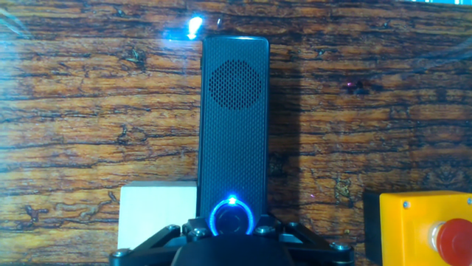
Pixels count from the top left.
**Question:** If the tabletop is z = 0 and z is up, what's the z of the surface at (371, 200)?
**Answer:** Its height is 1.7 cm.

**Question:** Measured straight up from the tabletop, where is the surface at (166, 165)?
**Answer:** Its height is 0.0 cm.

